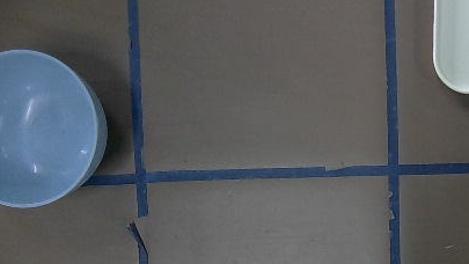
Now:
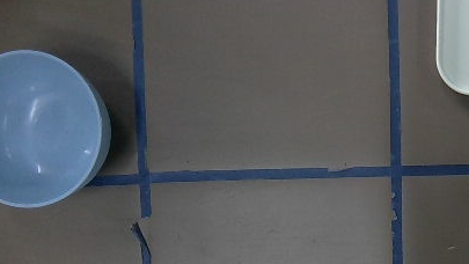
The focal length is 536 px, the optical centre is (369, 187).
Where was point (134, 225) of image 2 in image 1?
[131, 224]
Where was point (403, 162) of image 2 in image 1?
[400, 161]
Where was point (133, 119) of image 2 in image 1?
[130, 119]
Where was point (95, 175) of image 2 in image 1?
[91, 175]
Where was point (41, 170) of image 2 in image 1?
[37, 170]
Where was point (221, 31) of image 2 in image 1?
[218, 30]
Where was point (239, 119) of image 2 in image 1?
[235, 119]
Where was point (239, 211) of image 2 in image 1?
[236, 210]
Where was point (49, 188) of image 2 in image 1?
[45, 187]
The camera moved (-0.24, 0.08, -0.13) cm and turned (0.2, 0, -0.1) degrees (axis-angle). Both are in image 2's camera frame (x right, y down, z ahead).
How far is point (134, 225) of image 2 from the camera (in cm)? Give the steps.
Same point in image 1: (131, 224)
Lens distortion: small
Corrected for the turn = (131, 224) rotated by (-0.2, 0, 0.1) degrees = (131, 225)
Disparity in x = 131 − 134 = -3 px, too small to triangulate
Depth by eye ≈ 51.5 cm
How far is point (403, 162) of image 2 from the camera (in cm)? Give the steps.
Same point in image 1: (400, 161)
Lens distortion: small
Corrected for the turn = (400, 161) rotated by (-0.2, 0, 0.1) degrees = (400, 163)
Disparity in x = 400 − 403 = -3 px, too small to triangulate
Depth by eye ≈ 50.5 cm
